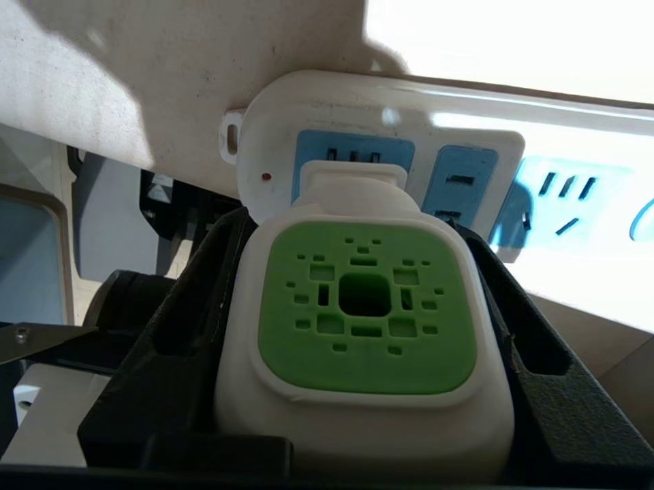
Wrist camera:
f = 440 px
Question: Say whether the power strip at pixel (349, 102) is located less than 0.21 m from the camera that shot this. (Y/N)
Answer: Y

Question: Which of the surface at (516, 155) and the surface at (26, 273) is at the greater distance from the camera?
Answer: surface at (26, 273)

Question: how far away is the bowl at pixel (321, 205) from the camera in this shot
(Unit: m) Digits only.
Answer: Not in frame

